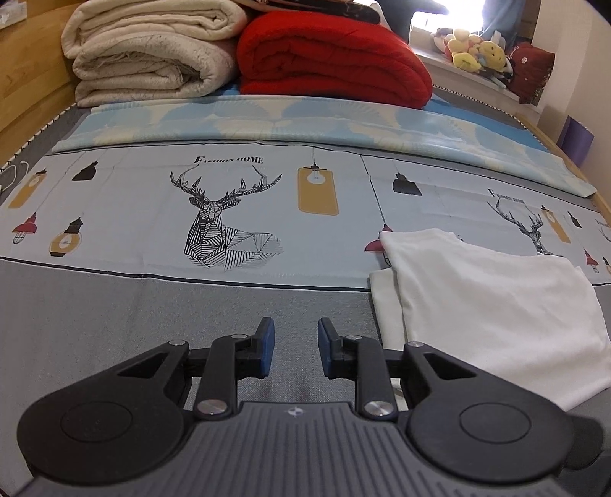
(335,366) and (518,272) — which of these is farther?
(518,272)

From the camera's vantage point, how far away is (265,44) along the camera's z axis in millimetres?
566

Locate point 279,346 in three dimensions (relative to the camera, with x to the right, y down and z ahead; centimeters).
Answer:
(-1.9, 8.8, 27.1)

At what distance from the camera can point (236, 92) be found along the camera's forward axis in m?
0.682

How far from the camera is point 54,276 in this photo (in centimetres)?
28.2

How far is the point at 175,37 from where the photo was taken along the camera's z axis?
20.45 inches

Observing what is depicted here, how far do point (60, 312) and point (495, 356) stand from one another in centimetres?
51.4

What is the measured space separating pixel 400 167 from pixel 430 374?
51.3 cm

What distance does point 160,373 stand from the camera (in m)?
0.071

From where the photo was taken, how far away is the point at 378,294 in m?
0.311

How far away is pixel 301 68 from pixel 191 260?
0.601 m

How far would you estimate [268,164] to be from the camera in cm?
46.6

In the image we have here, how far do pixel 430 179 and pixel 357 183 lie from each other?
168 mm

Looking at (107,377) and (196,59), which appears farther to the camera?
(196,59)

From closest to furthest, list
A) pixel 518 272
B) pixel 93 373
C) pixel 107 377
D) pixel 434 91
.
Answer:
pixel 107 377, pixel 93 373, pixel 518 272, pixel 434 91

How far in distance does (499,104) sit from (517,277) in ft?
4.222

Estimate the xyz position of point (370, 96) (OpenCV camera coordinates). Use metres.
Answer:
(0.202, -0.451, 0.694)

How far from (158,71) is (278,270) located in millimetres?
688

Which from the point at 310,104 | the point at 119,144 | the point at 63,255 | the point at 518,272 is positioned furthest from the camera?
the point at 310,104

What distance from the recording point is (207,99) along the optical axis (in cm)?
64.3

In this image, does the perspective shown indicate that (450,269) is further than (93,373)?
Yes

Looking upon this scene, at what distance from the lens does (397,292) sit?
0.312 metres

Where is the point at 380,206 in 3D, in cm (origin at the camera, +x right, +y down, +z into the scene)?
(12.6, -7.8, 42.6)
